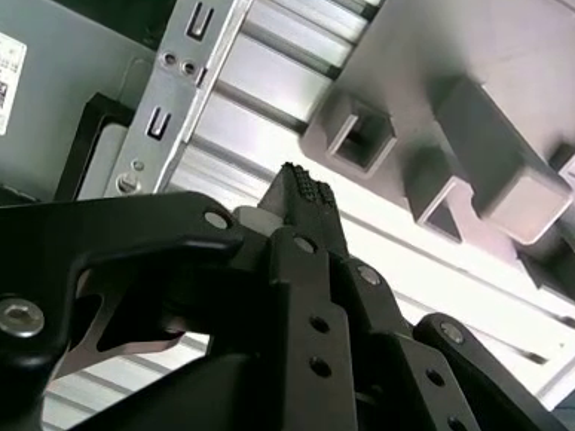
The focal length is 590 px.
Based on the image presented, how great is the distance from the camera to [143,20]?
0.23 meters

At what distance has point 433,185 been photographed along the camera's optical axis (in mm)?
357

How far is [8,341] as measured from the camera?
0.07m

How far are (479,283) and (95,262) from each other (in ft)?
1.25

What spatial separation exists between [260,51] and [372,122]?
79 millimetres

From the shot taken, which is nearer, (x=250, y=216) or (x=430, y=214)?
(x=250, y=216)

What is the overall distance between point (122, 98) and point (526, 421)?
16.6cm

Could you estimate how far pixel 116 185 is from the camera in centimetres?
21.2

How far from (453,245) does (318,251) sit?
31.4 centimetres

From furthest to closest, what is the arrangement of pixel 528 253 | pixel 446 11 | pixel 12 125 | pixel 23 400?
pixel 528 253, pixel 446 11, pixel 12 125, pixel 23 400

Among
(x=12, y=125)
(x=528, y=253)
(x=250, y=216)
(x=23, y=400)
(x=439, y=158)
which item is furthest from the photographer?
(x=528, y=253)

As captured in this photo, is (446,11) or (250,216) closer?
(250,216)

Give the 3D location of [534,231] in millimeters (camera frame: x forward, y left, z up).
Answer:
(243, -100, -7)

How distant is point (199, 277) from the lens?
0.354 ft

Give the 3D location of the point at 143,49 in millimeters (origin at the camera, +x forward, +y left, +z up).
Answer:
(202, 50, 57)

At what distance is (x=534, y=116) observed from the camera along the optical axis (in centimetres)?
36.4

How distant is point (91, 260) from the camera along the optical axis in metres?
0.09

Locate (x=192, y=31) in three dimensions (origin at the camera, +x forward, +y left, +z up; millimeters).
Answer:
(185, 30, 57)

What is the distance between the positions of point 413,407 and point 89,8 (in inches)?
7.15

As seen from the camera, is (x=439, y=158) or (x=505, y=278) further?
(x=505, y=278)

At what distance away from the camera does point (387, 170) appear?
385mm

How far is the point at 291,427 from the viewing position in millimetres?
69
